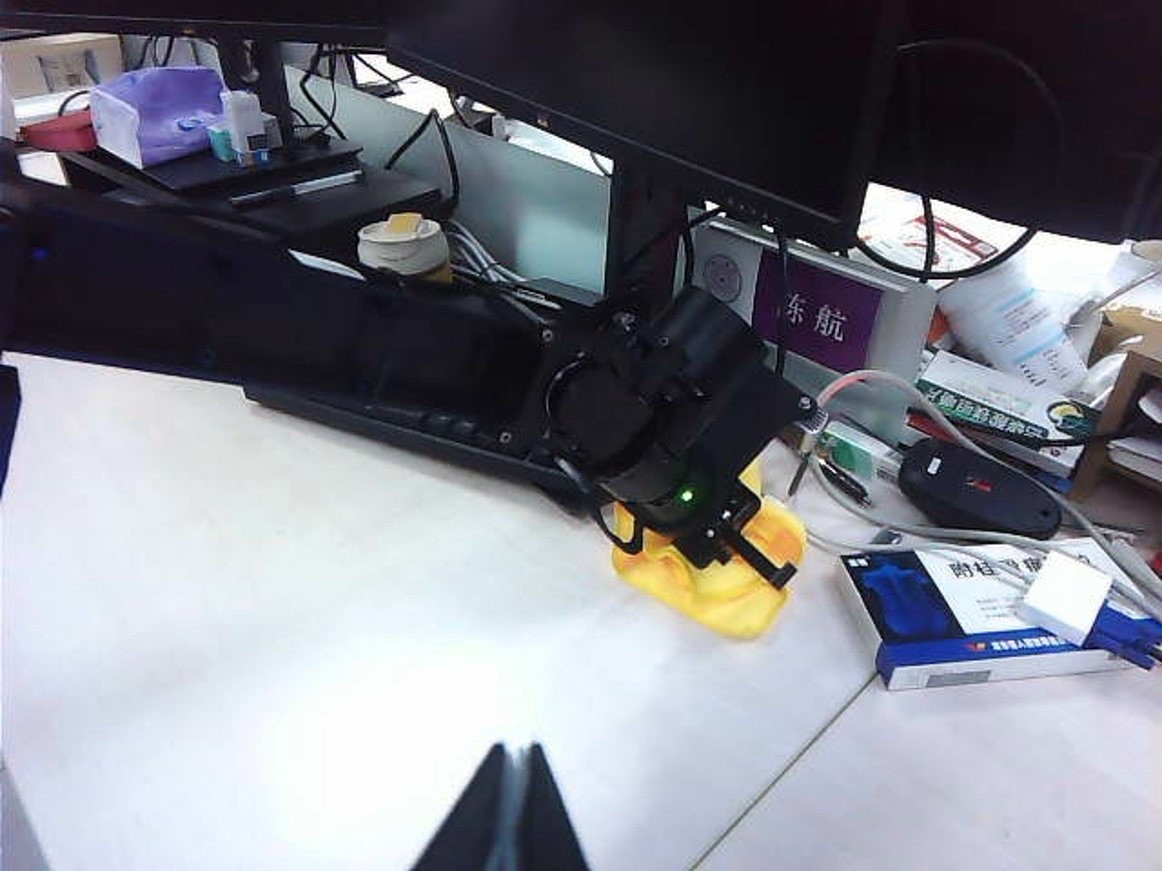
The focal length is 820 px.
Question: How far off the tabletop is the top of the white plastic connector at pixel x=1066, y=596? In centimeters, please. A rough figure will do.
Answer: Its top is 4 cm up.

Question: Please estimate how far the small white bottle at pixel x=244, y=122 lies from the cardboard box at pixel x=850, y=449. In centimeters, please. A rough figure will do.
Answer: About 74 cm.

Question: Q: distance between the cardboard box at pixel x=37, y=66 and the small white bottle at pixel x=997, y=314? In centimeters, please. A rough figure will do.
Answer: 144 cm

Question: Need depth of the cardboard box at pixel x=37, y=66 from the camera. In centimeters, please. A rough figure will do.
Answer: Approximately 130 cm.

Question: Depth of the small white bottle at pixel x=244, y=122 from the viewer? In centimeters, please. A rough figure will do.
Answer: Its depth is about 92 cm.

